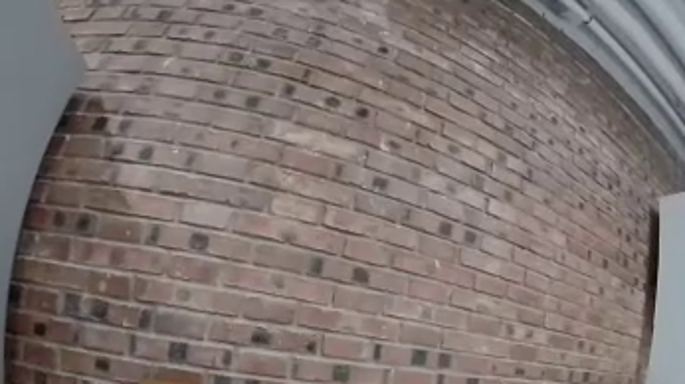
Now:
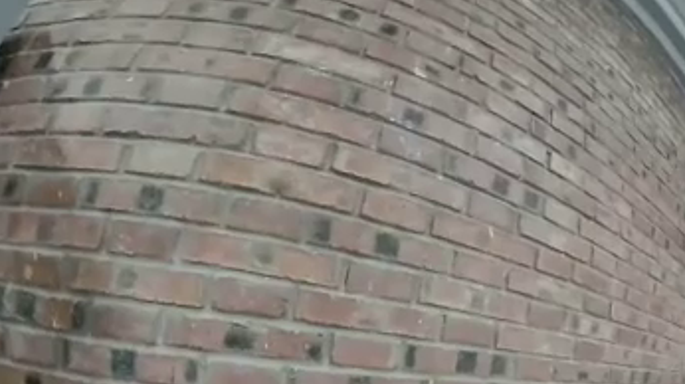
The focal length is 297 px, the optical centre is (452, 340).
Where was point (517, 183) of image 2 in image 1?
[459, 225]
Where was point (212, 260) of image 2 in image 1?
[244, 285]
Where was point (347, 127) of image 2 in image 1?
[333, 194]
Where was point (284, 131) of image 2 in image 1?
[290, 198]
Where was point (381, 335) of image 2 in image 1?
[356, 336]
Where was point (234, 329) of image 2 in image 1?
[258, 331]
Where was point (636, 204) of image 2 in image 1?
[571, 233]
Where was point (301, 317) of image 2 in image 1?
[303, 324]
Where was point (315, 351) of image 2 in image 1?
[311, 346]
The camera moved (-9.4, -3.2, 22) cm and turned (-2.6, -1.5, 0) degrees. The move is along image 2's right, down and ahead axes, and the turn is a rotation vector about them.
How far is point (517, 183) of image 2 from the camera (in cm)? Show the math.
In image 1: (459, 225)
Lens distortion: too large to triangulate
Depth by eye ≈ 57.1 cm
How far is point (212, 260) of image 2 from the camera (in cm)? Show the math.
In image 1: (244, 285)
Lens distortion: too large to triangulate
Depth by eye ≈ 34.6 cm
